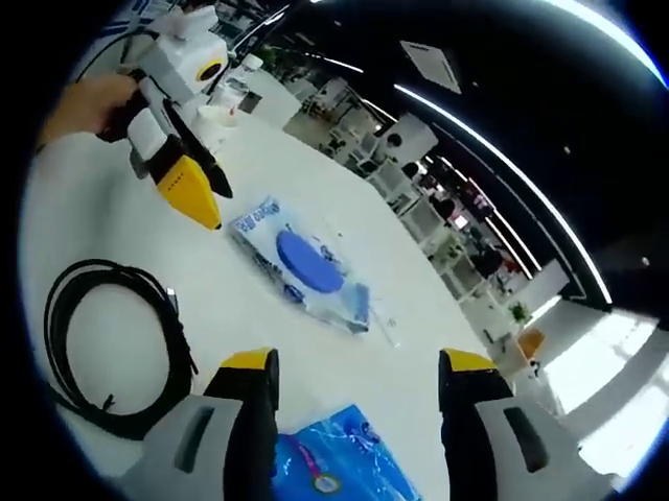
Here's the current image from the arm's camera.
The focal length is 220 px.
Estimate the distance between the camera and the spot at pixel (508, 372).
225.0 cm
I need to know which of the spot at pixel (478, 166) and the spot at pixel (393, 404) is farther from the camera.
the spot at pixel (478, 166)
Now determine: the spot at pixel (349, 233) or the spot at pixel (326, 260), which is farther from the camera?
the spot at pixel (349, 233)
